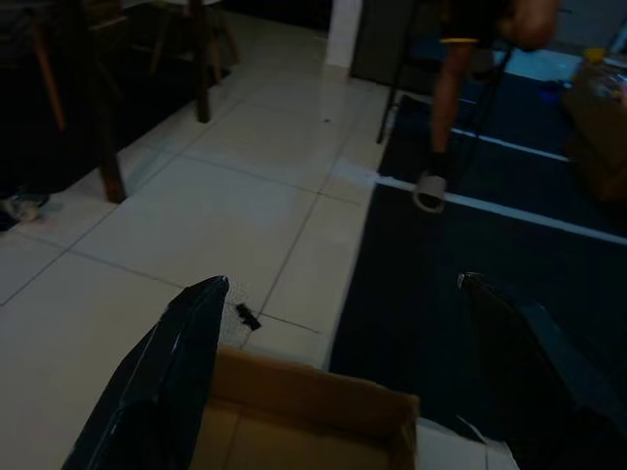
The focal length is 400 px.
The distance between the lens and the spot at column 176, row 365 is 7.5cm.
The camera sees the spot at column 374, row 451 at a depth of 73.2cm.
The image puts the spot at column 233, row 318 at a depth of 93.3cm.
